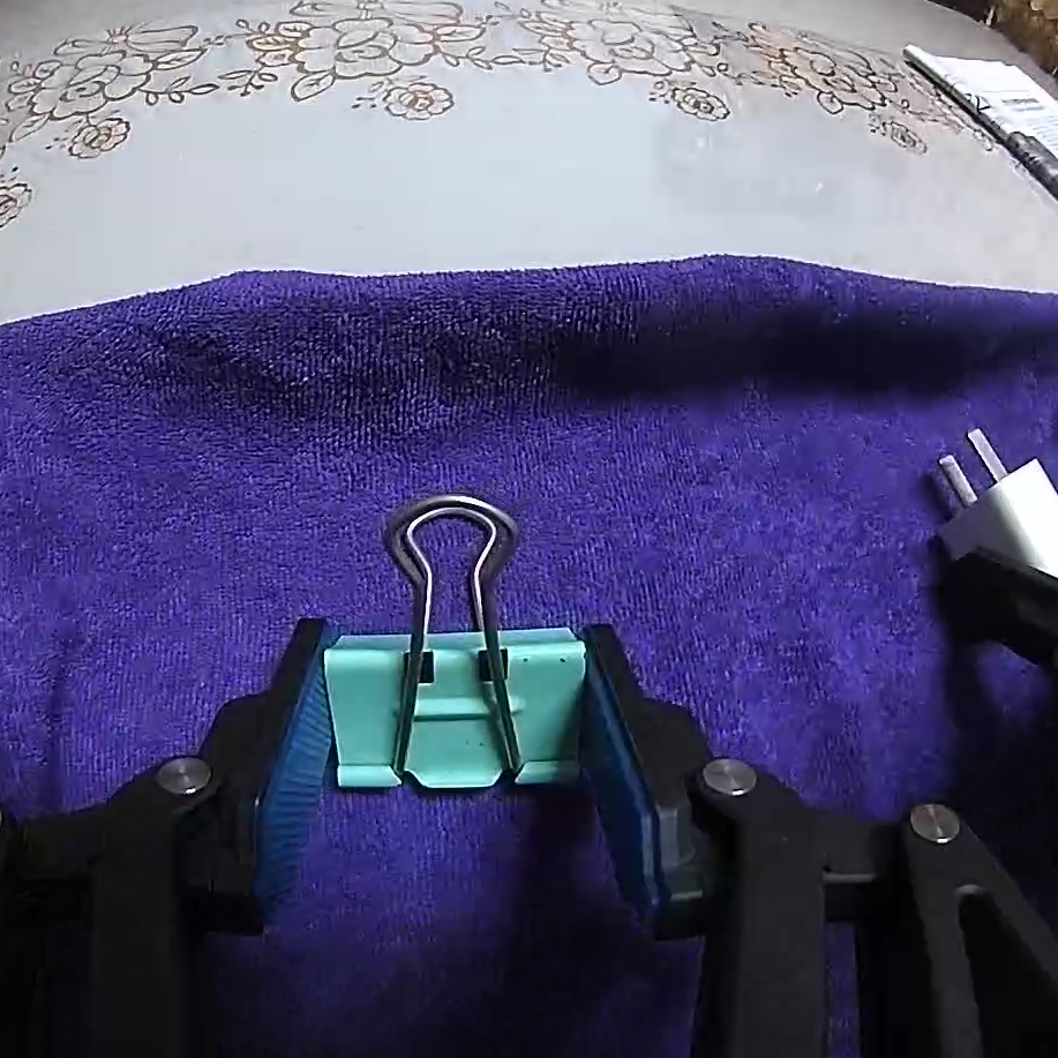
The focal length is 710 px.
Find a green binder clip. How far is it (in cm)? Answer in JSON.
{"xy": [442, 710], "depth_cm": 10.7}
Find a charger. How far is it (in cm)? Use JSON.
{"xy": [1019, 517], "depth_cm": 11.9}
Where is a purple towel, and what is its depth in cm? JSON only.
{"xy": [109, 507], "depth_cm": 12.6}
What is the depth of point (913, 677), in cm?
12.6
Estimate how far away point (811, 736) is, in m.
0.120
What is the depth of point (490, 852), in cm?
10.9
